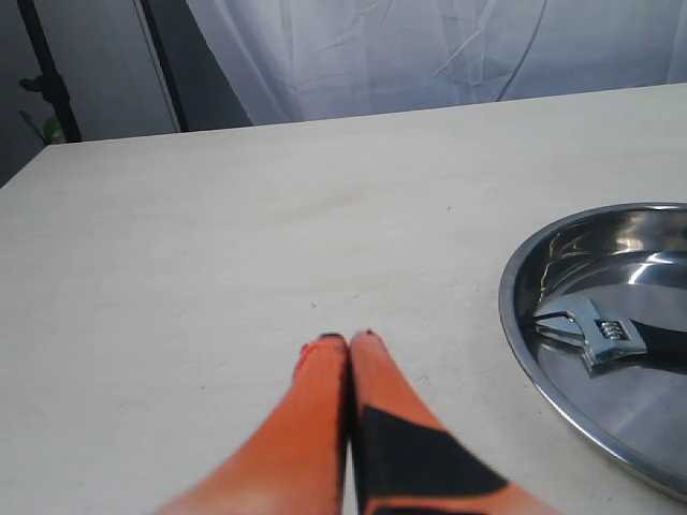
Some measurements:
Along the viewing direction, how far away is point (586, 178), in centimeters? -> Point (586, 178) sits about 52.1 centimeters away.
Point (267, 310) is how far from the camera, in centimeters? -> I'd say 40.2 centimeters.
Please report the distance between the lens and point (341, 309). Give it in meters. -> The depth is 0.396 meters.
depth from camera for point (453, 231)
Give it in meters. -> Roughly 0.468 meters.
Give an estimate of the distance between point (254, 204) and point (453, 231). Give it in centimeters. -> About 20.4 centimeters.
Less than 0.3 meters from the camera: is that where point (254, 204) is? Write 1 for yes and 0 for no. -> 0
